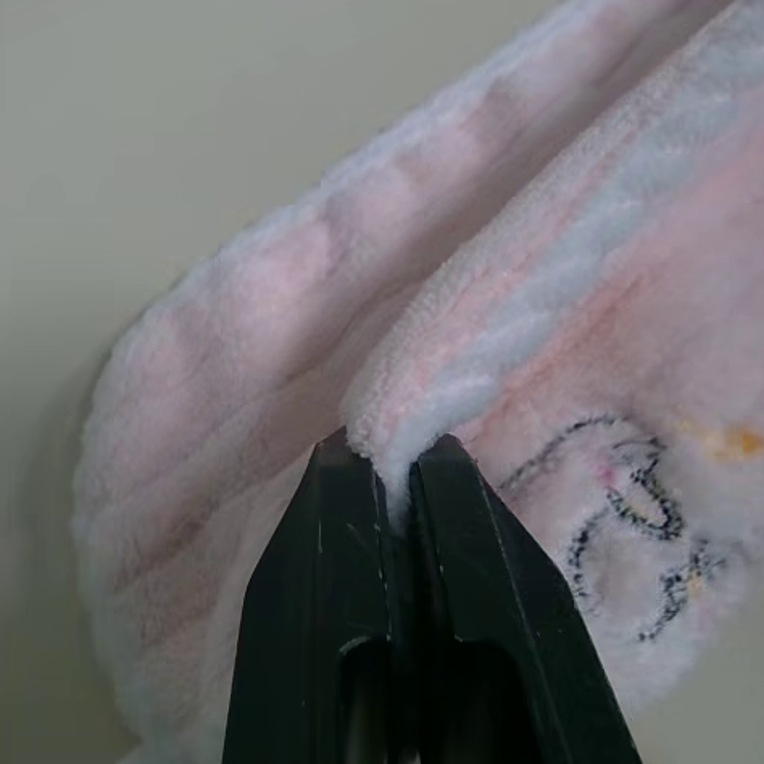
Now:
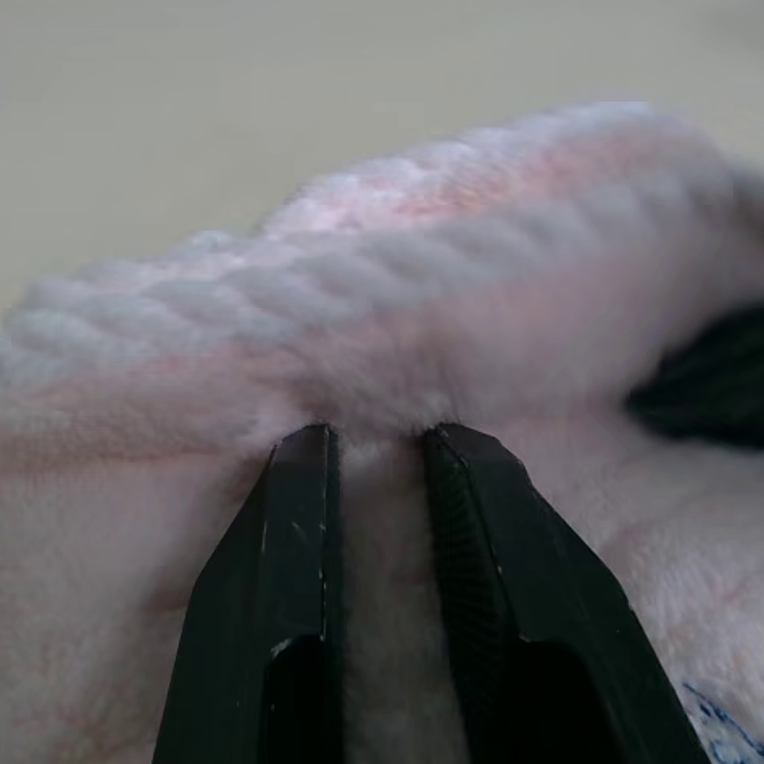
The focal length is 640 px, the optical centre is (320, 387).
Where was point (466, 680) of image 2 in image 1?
on the gripper
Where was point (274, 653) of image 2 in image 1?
on the gripper
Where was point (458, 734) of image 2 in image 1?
on the gripper
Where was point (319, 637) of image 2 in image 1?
on the gripper
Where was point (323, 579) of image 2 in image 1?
on the gripper
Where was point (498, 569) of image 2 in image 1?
on the gripper
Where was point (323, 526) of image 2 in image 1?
on the gripper
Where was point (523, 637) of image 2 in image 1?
on the gripper
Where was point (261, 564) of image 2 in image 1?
on the gripper
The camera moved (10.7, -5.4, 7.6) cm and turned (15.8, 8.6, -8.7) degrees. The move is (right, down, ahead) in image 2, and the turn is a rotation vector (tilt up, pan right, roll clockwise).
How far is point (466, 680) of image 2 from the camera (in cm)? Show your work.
Same point in image 1: it moves with the camera, so can't triangulate
Depth by eye ~ 6.8 cm
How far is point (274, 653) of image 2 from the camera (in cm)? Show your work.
Same point in image 1: it moves with the camera, so can't triangulate
Depth by eye ~ 5.8 cm
